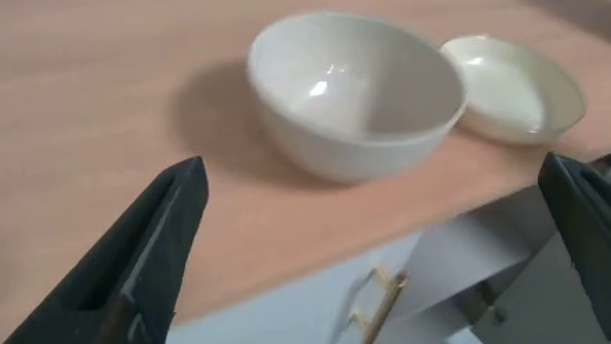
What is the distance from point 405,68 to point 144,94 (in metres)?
0.230

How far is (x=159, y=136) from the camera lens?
0.381 metres

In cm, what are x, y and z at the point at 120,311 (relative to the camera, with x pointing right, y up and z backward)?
(-3.3, -2.5, -8.3)

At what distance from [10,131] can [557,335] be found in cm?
86.4

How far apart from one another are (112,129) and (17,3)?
0.205m

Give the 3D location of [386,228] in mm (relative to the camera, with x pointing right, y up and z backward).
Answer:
(61, -43, -334)

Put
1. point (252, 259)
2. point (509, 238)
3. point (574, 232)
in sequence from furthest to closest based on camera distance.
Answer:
point (509, 238) > point (252, 259) > point (574, 232)

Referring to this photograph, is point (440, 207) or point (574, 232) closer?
point (574, 232)

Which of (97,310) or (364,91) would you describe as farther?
(364,91)

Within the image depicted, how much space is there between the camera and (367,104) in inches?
15.46

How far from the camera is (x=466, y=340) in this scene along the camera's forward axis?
3.358ft

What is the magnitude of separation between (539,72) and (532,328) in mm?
573

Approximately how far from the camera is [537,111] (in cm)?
45.0

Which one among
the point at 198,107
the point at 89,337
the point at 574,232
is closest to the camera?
the point at 89,337

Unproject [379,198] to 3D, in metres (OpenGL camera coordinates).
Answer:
(0.060, -0.021, -0.356)

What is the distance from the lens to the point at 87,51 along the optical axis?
1.455 feet

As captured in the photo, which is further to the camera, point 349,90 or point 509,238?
point 509,238

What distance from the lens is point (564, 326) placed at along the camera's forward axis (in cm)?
76.0

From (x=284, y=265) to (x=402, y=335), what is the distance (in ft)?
2.505

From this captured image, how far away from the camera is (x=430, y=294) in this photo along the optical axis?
2.376ft

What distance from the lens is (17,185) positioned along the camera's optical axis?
0.326 m

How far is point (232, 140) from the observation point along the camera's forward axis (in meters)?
0.386

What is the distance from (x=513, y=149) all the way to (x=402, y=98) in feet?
0.424
